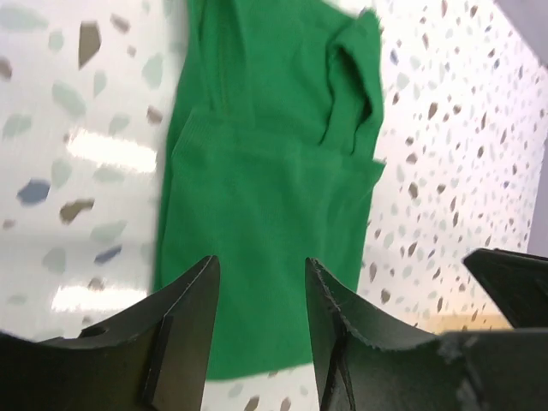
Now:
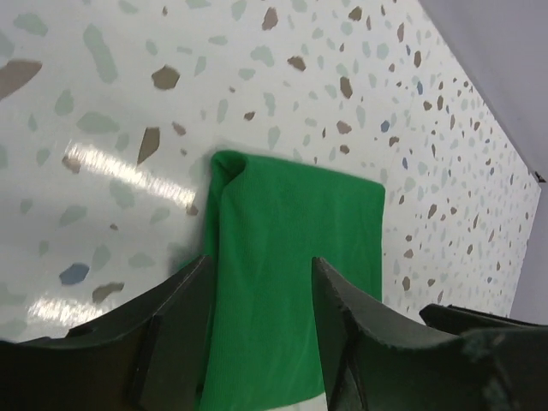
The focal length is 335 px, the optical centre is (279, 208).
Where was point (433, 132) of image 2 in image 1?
[422, 20]
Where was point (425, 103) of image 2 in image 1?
out of view
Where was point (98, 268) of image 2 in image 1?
[61, 183]
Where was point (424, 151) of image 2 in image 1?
[413, 43]
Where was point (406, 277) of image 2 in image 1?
[411, 184]
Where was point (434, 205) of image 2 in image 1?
[433, 105]
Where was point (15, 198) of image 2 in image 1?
out of view
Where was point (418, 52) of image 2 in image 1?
out of view
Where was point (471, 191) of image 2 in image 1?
[473, 88]
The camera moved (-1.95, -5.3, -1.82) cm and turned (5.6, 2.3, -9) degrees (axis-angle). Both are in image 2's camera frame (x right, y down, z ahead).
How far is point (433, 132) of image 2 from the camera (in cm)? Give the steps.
Same point in image 1: (422, 20)
Lens distortion: small
Corrected for the turn = (422, 20) rotated by (-5.6, -2.3, 9) degrees = (424, 85)
Shift in y = 85 - 132 = -47 px
Pixels from centre = 85 - 208 = -123 px
Depth = (focal length * move down - pixels from centre * move ahead) / shift = (335 * (-5.3) - (-123) * (-1.82)) / (-47) = (-1775.5 - 223.86) / (-47) = -1999.36 / (-47) = 42.5 cm
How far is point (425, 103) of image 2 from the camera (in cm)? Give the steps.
Same point in image 1: out of view, so can't triangulate
Depth by eye: about 40.4 cm
